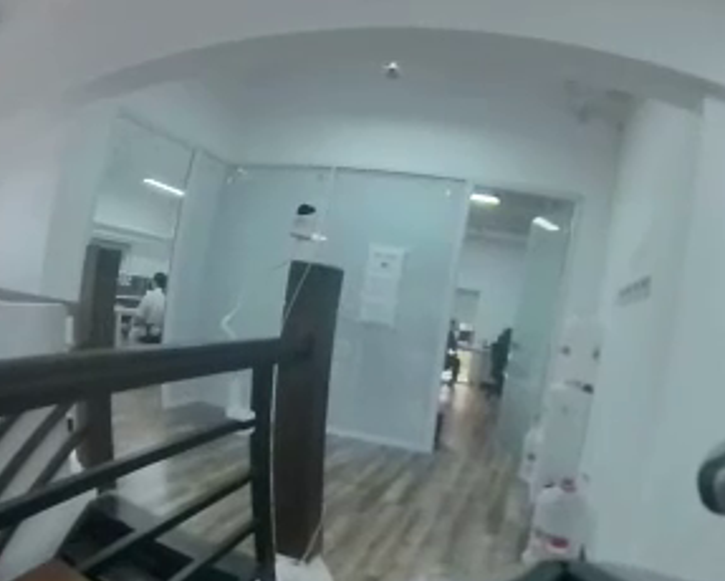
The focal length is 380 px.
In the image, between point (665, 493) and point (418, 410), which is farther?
point (418, 410)

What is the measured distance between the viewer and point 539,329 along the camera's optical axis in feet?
10.390

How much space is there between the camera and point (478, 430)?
3922 mm

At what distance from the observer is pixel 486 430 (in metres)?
3.864

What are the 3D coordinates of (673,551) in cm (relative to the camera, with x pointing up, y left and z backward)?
(-91.9, -100.1, -80.7)

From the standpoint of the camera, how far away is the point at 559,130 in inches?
122.60

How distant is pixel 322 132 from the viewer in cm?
405.1

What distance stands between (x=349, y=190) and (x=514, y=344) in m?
2.215

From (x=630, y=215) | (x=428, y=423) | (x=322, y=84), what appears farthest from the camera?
(x=322, y=84)

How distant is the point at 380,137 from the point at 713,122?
3109mm

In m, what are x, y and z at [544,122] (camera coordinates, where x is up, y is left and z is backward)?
(1.605, -1.482, -3.178)

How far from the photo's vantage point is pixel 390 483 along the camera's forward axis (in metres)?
2.596

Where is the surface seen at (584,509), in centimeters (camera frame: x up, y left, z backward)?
(-102.3, -95.7, -136.4)

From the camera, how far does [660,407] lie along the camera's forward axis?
3.020 ft

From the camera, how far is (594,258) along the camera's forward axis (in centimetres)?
281.6

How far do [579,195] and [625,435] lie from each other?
241.9 centimetres

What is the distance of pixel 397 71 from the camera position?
3.166 m

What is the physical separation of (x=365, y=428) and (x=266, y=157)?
113.54 inches

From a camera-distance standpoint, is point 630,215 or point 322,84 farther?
point 322,84

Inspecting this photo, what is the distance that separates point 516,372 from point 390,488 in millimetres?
1783

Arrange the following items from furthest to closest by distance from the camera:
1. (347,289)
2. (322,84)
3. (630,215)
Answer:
1. (322,84)
2. (347,289)
3. (630,215)

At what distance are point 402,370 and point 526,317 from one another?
130.5 centimetres

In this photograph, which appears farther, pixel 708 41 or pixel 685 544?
pixel 708 41
